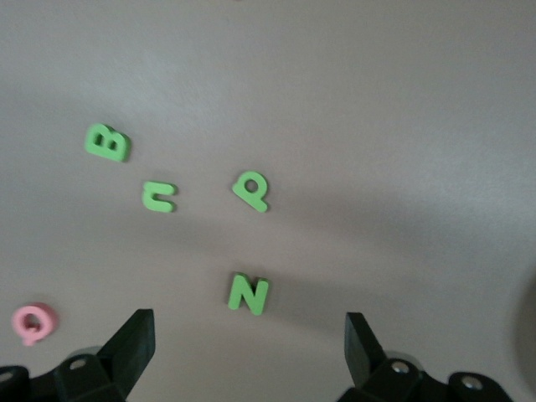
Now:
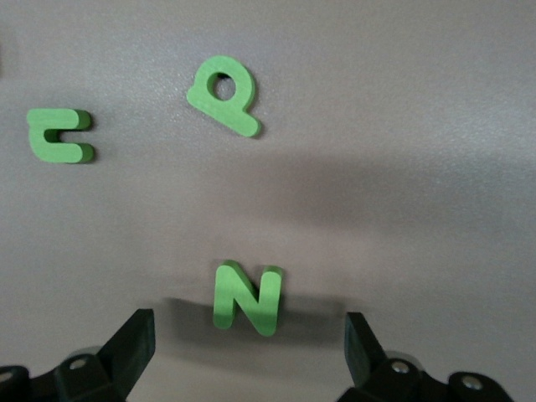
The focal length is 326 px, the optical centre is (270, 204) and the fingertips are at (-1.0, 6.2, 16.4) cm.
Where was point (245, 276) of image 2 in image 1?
[249, 282]
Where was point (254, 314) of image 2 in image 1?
[251, 303]
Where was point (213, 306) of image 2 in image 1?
[229, 296]
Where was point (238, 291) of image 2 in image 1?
[244, 290]
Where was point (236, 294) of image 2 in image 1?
[243, 291]
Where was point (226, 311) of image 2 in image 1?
[236, 300]
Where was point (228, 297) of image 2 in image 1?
[238, 293]
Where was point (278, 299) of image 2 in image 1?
[265, 296]
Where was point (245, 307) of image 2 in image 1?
[247, 299]
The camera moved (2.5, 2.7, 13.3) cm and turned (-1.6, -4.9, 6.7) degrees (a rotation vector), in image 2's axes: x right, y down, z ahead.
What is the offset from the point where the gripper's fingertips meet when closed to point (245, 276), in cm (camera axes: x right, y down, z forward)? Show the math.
Match in image 1: (249, 282)
Lens distortion: small
Corrected for the turn = (249, 282) rotated by (1.6, 4.9, -6.7) degrees = (286, 273)
Shift in x = 286 - 245 = 41 px
Pixels from centre = 286 - 270 = 16 px
Depth = (focal length · move right - pixels from centre · move ahead) / shift = (326 · 2.5 - 16 · 13.3) / 41 = (815 - 212.8) / 41 = 602.2 / 41 = 14.7 cm
Right of the camera = (x - centre x) · depth / focal length = (245 - 270) · 14.7 / 326 = -1.1 cm
Down from the camera = (y - centre y) · depth / focal length = (276 - 204) · 14.7 / 326 = 3.2 cm
Offset = (right, down, depth) - fingertips = (-1.1, 3.2, 14.7) - (-1.0, 6.2, 16.4) = (-0.1, -3.0, -1.7) cm
Would closing now pinch that exact spot? no
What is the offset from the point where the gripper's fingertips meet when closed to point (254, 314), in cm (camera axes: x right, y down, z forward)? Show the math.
Match in image 1: (251, 303)
Lens distortion: small
Corrected for the turn = (251, 303) rotated by (1.6, 4.9, -6.7) degrees = (290, 293)
Shift in x = 290 - 254 = 36 px
Pixels from centre = 290 - 270 = 20 px
Depth = (focal length · move right - pixels from centre · move ahead) / shift = (326 · 2.5 - 20 · 13.3) / 36 = (815 - 266) / 36 = 549 / 36 = 15.2 cm
Right of the camera = (x - centre x) · depth / focal length = (254 - 270) · 15.2 / 326 = -0.7 cm
Down from the camera = (y - centre y) · depth / focal length = (314 - 204) · 15.2 / 326 = 5.1 cm
Offset = (right, down, depth) - fingertips = (-0.7, 5.1, 15.2) - (-1.0, 6.2, 16.4) = (0.3, -1.1, -1.2) cm
Would closing now pinch that exact spot? maybe
